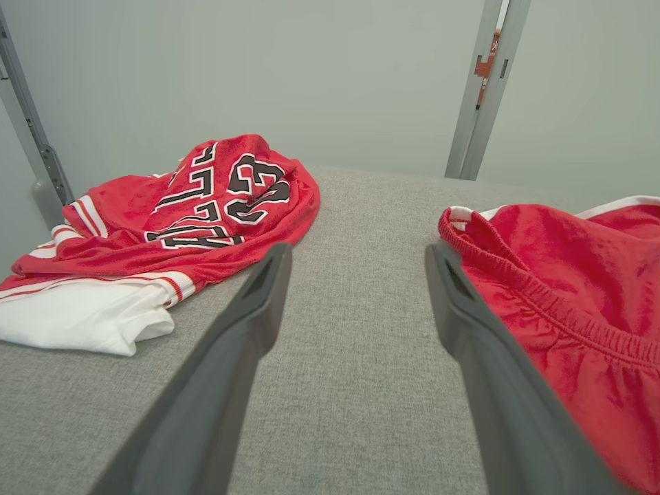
The garment located at (595, 309) is it farther from camera than the point at (634, 53)?
no

Is the point at (36, 159) at less than 100 cm from the camera?
yes

how far the point at (603, 106) from the garment located at (595, 309)
Answer in a sentence.
The distance separating the point at (603, 106) and the garment located at (595, 309) is roughly 64 cm.

what depth is the point at (262, 293) at
Answer in a sentence.
The point at (262, 293) has a depth from the camera of 8 cm.

